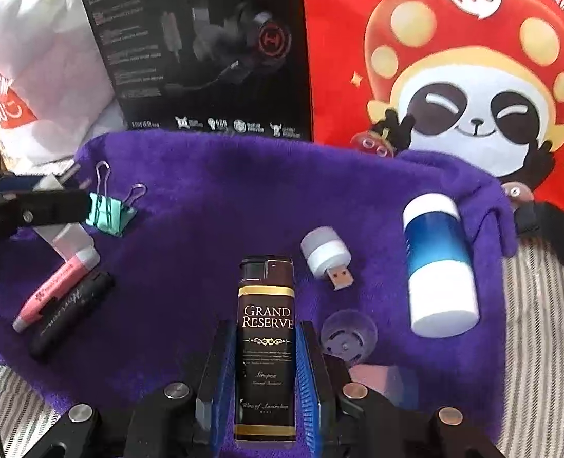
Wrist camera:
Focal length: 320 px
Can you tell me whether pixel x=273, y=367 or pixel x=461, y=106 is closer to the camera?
pixel x=273, y=367
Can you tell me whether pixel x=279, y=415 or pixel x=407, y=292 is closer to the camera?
pixel x=279, y=415
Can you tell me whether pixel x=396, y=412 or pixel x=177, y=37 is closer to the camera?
pixel x=396, y=412
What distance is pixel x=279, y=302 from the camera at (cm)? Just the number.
12.1
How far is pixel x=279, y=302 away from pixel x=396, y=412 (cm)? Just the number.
6.5
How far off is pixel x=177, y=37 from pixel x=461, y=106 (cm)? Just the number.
21.5
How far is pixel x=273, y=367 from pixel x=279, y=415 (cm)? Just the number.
1.8
